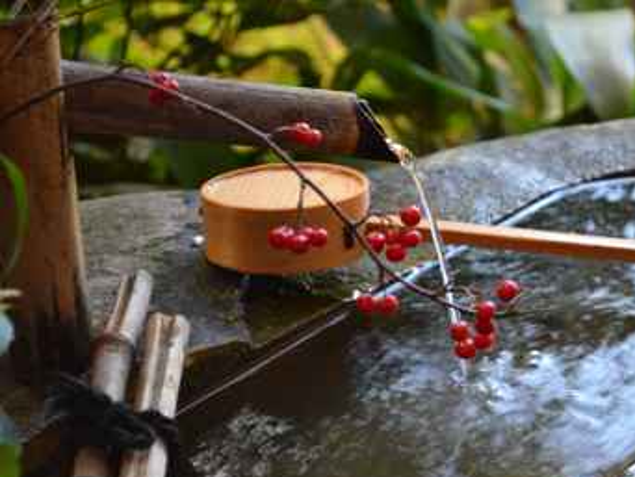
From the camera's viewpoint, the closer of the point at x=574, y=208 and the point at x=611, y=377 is the point at x=611, y=377.
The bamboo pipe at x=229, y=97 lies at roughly 89.8 cm from the camera.
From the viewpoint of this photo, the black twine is 80.4 cm away.
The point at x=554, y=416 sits 87.5 cm from the camera.
